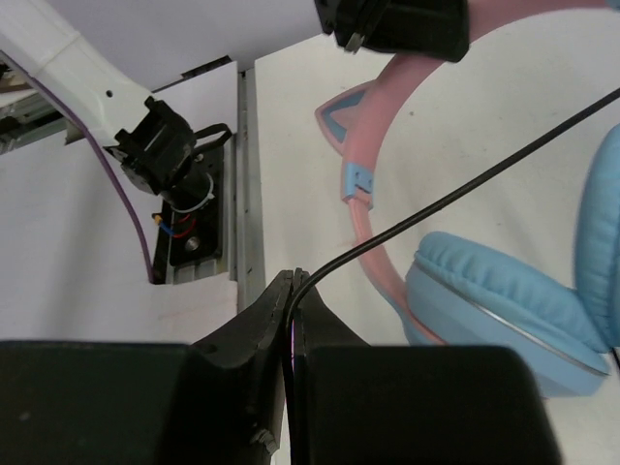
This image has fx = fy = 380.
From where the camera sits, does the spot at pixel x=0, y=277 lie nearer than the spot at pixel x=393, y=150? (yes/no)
no
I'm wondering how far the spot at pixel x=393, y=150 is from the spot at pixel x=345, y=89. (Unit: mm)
Straight line: 144 millimetres.
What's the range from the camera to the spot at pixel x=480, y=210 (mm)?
It's 376 millimetres away.
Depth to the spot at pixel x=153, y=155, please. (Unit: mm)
The spot at pixel x=153, y=155 sits about 400 millimetres away.
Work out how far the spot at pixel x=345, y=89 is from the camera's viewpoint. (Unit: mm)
536 millimetres.
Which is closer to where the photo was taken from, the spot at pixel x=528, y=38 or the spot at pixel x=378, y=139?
The nearer one is the spot at pixel x=378, y=139.
